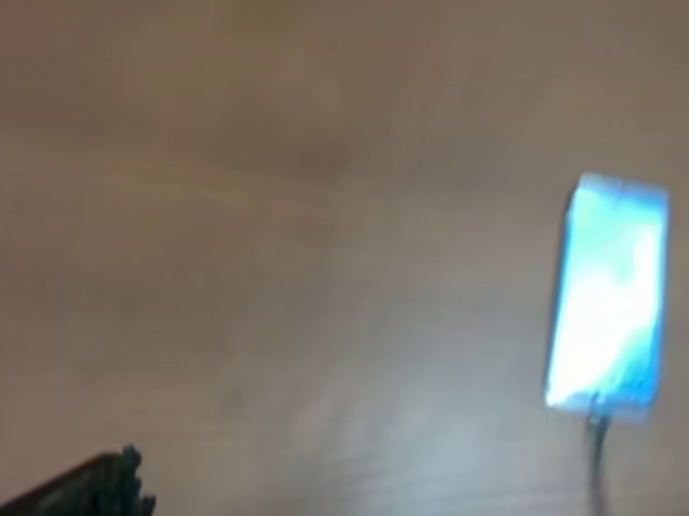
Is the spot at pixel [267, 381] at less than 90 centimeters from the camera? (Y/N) Y
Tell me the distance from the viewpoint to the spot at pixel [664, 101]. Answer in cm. Approximately 51.6 centimeters
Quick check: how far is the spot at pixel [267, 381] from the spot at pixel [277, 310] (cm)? Approximately 4.9 centimeters
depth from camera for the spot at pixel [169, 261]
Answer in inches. Approximately 18.3 inches
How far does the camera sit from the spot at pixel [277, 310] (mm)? Approximately 450 millimeters
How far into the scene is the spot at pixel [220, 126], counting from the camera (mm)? Approximately 508 millimeters
